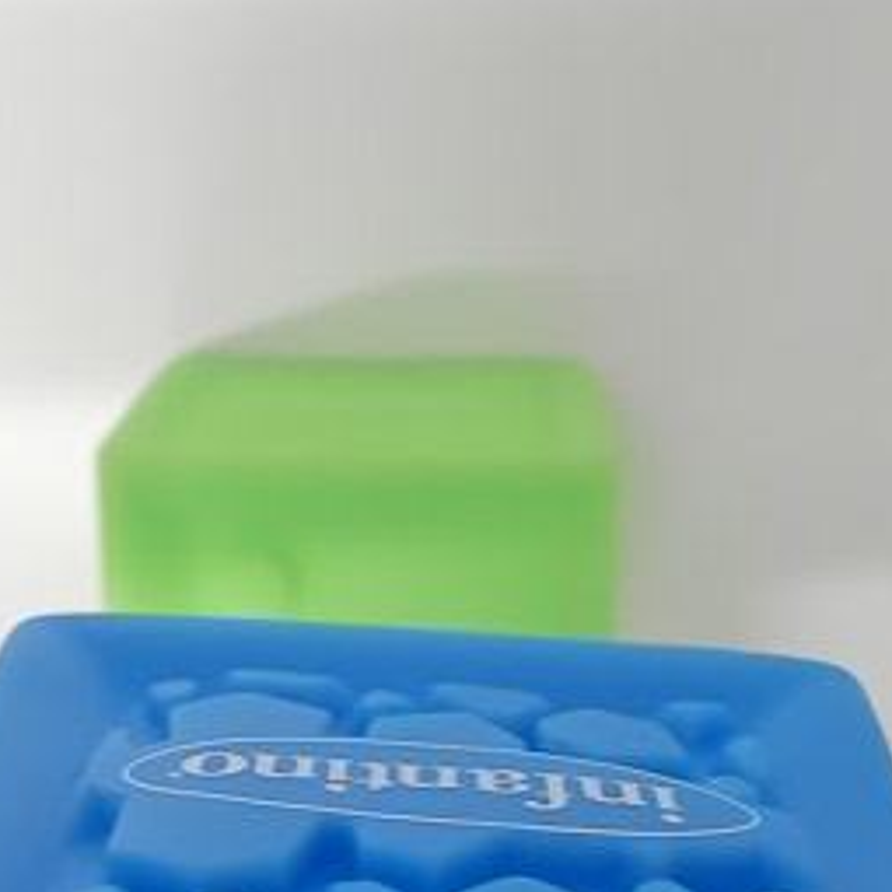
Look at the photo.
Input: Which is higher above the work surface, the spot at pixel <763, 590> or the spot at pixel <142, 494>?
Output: The spot at pixel <142, 494> is higher.
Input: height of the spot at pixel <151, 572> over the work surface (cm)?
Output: Its height is 5.0 cm.
